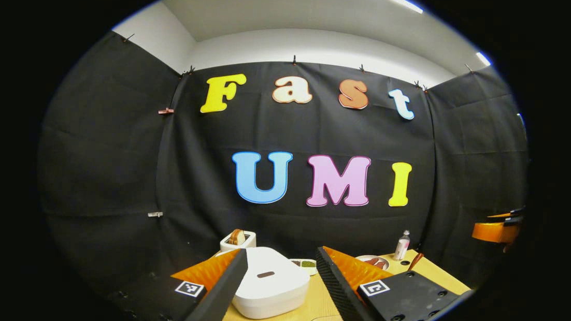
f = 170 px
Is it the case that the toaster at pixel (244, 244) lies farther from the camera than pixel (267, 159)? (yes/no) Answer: no
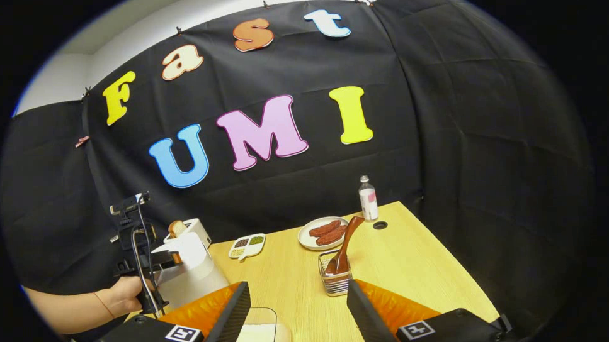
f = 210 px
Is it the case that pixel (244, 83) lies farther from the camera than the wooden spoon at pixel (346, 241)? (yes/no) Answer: yes
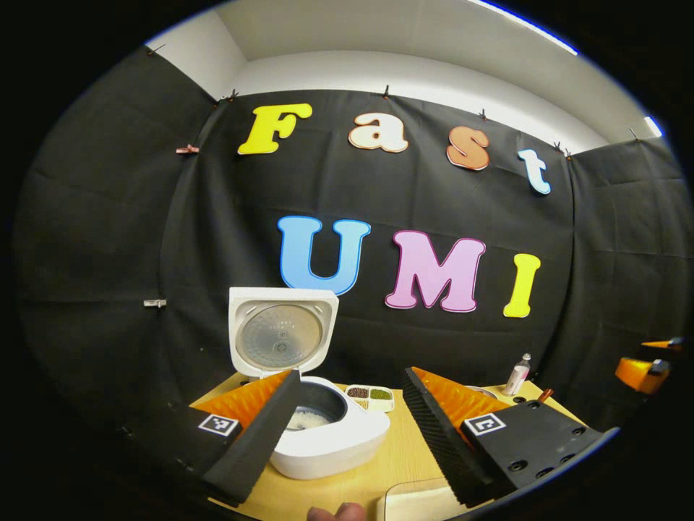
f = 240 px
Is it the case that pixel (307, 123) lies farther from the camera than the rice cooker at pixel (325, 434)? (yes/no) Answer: yes
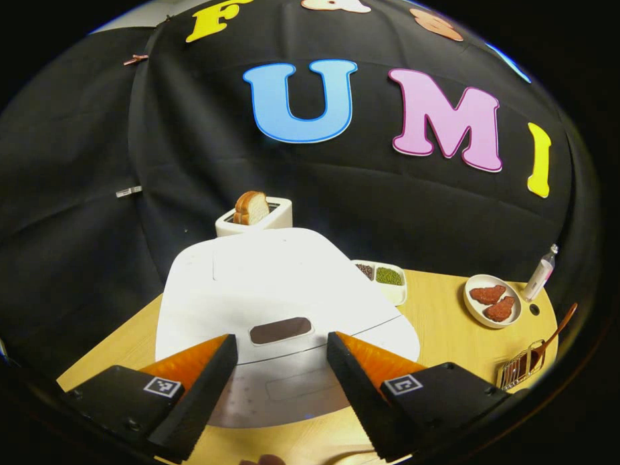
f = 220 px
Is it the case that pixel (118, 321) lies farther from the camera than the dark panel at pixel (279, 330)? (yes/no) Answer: yes
